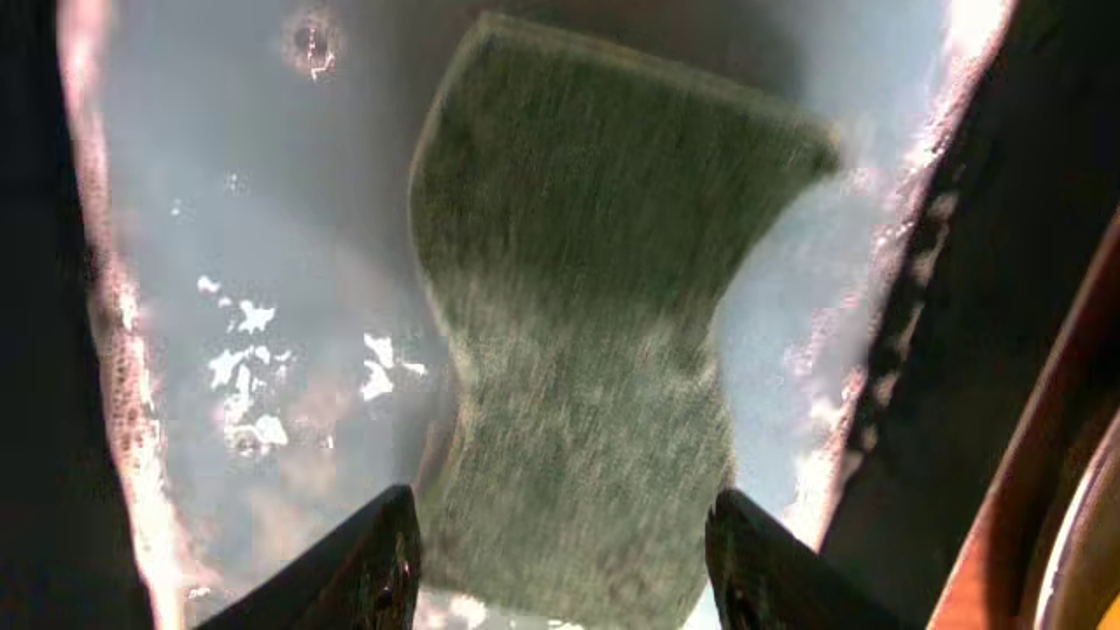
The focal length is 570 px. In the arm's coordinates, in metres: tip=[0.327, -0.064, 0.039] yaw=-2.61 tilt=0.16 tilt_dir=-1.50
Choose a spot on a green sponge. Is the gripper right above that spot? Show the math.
Green sponge: at (613, 167)
Spot straight below the gripper: (551, 438)
Offset right in the picture ≈ 0.011 m
Offset up in the picture ≈ 0.055 m
Picture right, in the arm's axes = (cos(yaw), sin(yaw)) = (cos(-2.61), sin(-2.61)) = (-0.862, -0.507)
Picture up, in the arm's axes = (-sin(yaw), cos(yaw)) = (0.507, -0.862)
Move = offset right × picture right + offset up × picture up = 0.011 × (-0.862, -0.507) + 0.055 × (0.507, -0.862) = (0.018, -0.053) m
New position = tip + move = (0.327, -0.064) + (0.018, -0.053) = (0.345, -0.117) m
Distance to move = √(0.018² + (-0.053)²) = 0.056 m
Lined up (within 0.02 m)? 0.056 ≥ 0.02, so no
